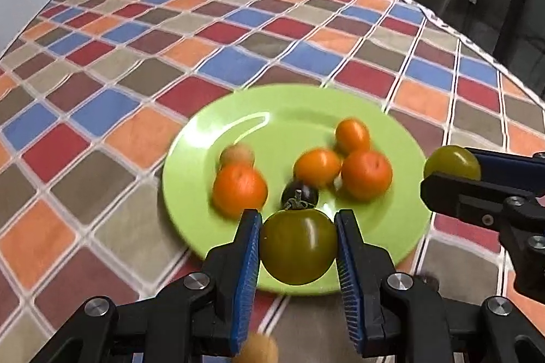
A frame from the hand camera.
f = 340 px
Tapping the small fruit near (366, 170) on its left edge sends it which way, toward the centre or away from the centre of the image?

away from the centre

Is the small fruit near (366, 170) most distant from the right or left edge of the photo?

left

